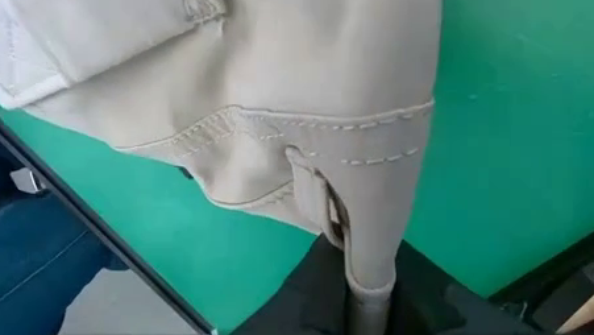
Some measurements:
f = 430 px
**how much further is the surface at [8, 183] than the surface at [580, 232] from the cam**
413 mm.

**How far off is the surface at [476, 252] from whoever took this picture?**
282 mm.

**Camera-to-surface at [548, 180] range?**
254 mm.

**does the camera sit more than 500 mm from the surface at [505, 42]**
No.

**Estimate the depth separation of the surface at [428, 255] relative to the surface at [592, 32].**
69 mm.

